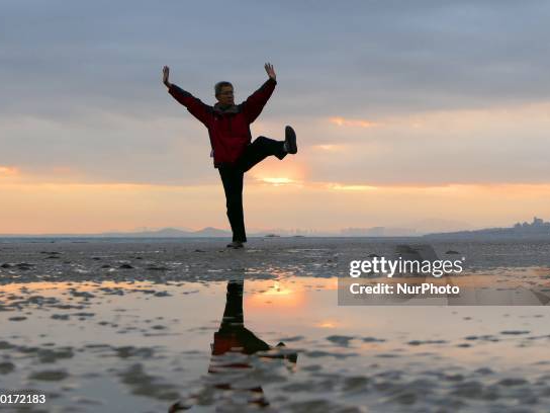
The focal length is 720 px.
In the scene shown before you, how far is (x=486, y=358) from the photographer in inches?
125

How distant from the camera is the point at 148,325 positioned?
4.15 meters

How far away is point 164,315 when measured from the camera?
4589mm

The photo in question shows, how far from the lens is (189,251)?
13571 millimetres

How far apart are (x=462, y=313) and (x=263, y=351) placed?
1.93 meters

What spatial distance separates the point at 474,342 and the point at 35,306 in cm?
306

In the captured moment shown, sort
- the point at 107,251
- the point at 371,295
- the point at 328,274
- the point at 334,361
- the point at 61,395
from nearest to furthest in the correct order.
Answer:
the point at 61,395, the point at 334,361, the point at 371,295, the point at 328,274, the point at 107,251

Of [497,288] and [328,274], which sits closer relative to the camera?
[497,288]

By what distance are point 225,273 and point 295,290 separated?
199 cm

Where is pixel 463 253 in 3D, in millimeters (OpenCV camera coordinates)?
(3657, 912, 13894)

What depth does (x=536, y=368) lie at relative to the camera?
295 cm

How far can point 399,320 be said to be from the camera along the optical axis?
14.4 feet

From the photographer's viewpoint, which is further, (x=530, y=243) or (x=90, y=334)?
(x=530, y=243)

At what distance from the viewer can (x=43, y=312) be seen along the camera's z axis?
4.73 meters

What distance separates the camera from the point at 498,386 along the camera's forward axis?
264cm

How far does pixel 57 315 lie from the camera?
458 centimetres

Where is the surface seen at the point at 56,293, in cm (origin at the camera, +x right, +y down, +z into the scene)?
(-182, 72, 598)

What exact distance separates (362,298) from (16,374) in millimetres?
3282

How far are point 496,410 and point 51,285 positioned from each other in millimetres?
5164

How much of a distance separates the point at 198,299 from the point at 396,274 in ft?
10.8

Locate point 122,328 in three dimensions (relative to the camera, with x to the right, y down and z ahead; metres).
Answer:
(-0.85, 0.68, 4.03)

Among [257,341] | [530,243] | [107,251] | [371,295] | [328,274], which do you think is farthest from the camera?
[530,243]

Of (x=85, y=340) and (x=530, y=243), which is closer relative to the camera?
(x=85, y=340)
